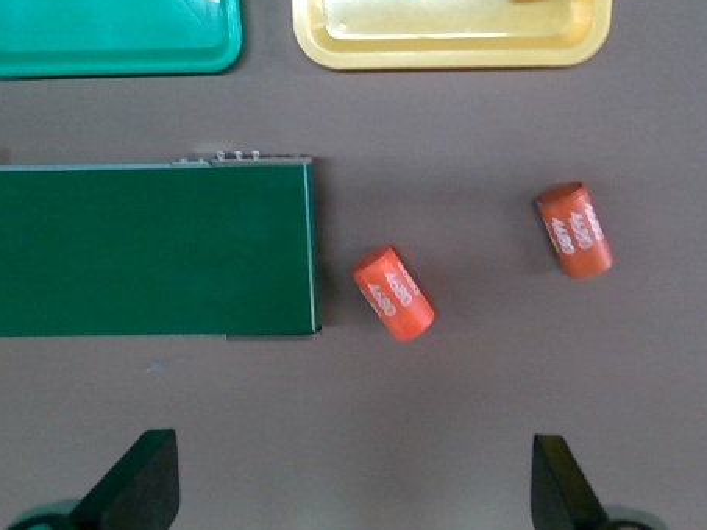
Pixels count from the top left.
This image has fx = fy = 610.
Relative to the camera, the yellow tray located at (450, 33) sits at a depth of 515mm.
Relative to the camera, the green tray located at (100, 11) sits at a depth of 533mm.
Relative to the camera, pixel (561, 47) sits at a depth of 494mm.
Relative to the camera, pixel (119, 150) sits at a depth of 572mm.
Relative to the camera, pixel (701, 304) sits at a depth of 579mm.
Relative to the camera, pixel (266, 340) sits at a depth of 625mm.
